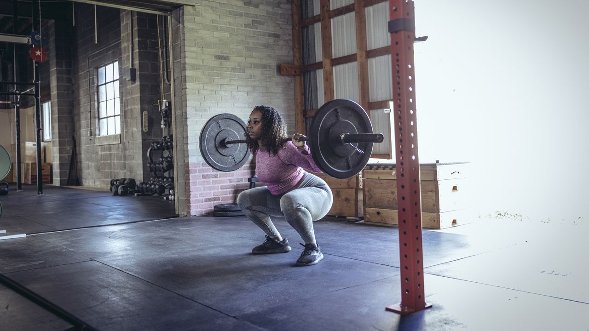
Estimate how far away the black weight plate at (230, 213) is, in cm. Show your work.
Edge pixels: (212, 214), (243, 213)
True size: about 38.5 cm
Apparent size = sqrt((243 - 212)^2 + (214 - 213)^2) = 31 px
Focal length: about 500 px
Distance = focal length * true size / apparent size = 500 * 38.5 / 31 = 621.0 cm
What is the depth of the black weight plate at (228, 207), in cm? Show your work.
Edge pixels: (213, 208), (239, 207)
True size: about 32.7 cm
Apparent size = sqrt((239 - 213)^2 + (208 - 207)^2) = 26 px
Distance = focal length * true size / apparent size = 500 * 32.7 / 26 = 628.8 cm
